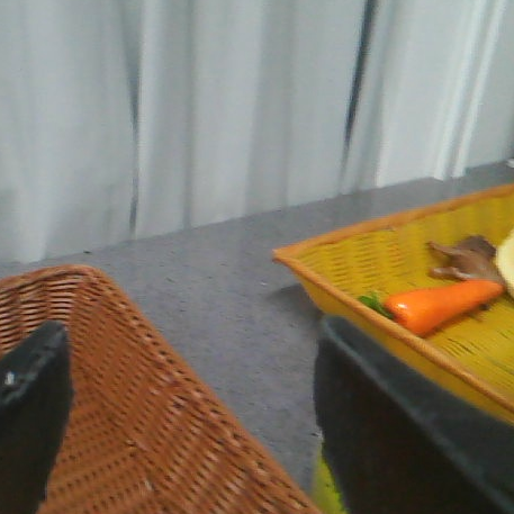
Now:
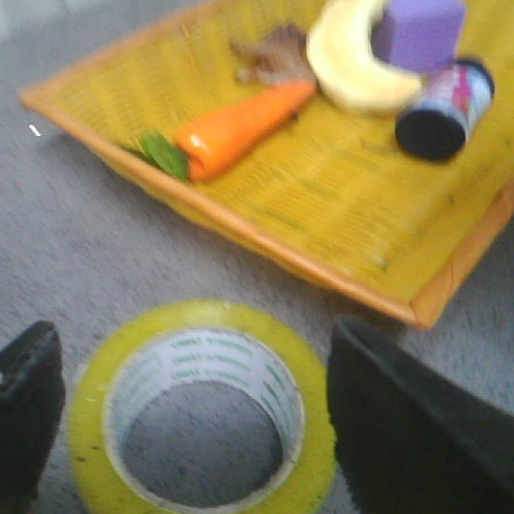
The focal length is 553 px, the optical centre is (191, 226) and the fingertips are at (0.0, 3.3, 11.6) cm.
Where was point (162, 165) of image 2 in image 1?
[381, 312]
